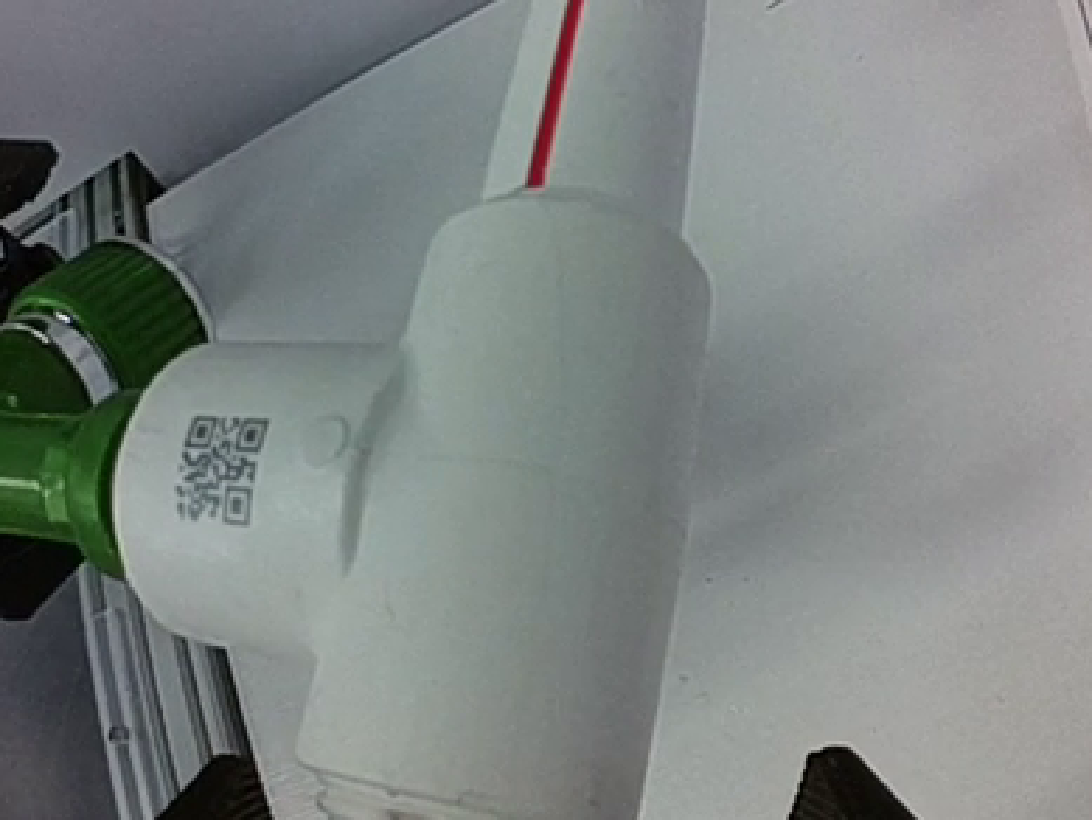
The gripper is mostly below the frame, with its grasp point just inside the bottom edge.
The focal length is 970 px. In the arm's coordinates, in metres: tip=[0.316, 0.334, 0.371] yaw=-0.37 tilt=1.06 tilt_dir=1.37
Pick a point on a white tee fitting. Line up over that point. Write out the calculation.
White tee fitting: pixel (501, 450)
Where the gripper would land: (556, 795)
Gap right in the picture ≈ 0.002 m
Gap up in the picture ≈ 0.030 m
Picture right, in the arm's axes = (cos(yaw), sin(yaw)) = (cos(-0.37), sin(-0.37)) = (0.932, -0.362)
Picture up, in the arm's axes = (-sin(yaw), cos(yaw)) = (0.362, 0.932)
Move = gap right × picture right + gap up × picture up = 0.002 × (0.932, -0.362) + 0.030 × (0.362, 0.932) = (0.013, 0.027) m
Target = tip + move = (0.316, 0.334) + (0.013, 0.027) = (0.329, 0.361) m
Distance to move = √(0.013² + 0.027²) = 0.030 m
Lined up already (within 0.02 m)? 0.030 ≥ 0.02, so no
